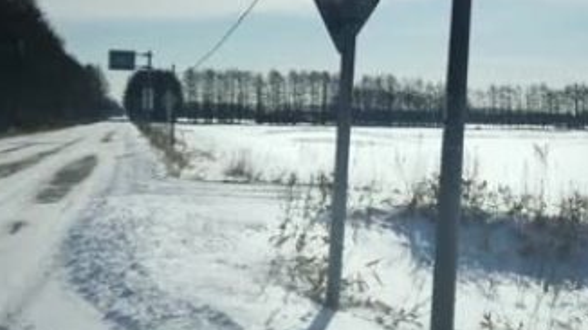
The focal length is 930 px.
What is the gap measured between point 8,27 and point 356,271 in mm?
49840

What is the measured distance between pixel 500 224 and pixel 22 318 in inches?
345

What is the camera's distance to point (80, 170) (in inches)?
1045

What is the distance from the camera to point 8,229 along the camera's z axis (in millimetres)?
13647

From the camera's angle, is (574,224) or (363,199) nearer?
(574,224)

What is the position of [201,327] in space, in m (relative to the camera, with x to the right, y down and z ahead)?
(-0.69, 1.22, 7.26)

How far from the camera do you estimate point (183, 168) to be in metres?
27.8

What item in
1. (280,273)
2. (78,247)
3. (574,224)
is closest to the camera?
(280,273)

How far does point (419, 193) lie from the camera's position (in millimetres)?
16396

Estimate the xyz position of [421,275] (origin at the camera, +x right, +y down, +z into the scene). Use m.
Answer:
(1.55, 1.34, 11.31)

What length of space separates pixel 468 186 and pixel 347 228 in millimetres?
3529

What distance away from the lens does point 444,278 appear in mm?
7055

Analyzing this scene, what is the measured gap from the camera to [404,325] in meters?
8.01

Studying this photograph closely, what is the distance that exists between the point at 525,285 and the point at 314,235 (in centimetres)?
308

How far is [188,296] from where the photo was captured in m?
8.40

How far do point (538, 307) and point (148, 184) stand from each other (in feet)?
43.3

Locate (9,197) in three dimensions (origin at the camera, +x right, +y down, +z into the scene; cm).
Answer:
(-526, 58, 1822)

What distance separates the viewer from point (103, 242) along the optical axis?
11903 mm

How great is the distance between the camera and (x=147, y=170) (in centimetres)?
2678

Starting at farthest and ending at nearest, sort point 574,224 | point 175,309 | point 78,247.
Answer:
point 574,224, point 78,247, point 175,309

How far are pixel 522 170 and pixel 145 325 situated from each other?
2591cm

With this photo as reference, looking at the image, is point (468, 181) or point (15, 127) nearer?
point (468, 181)
